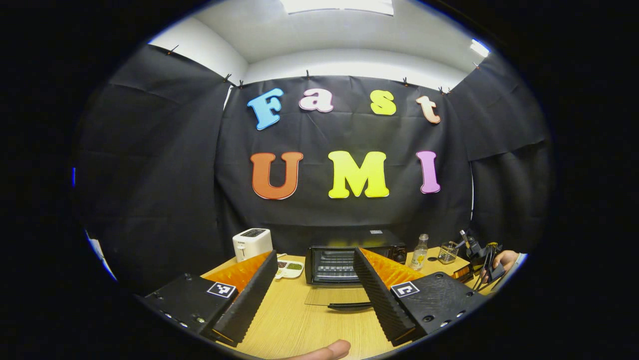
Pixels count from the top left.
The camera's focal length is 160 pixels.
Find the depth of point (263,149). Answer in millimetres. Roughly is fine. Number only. 896
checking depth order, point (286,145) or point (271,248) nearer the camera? point (271,248)
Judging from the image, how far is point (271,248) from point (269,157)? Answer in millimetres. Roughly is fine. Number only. 562
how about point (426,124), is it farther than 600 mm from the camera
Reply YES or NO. YES.
